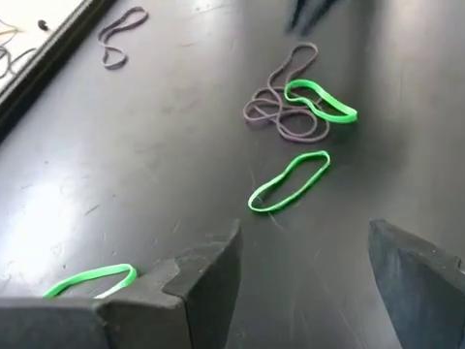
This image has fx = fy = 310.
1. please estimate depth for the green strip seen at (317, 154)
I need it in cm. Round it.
That's 27 cm.
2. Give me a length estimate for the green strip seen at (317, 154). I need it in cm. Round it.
8 cm, roughly.
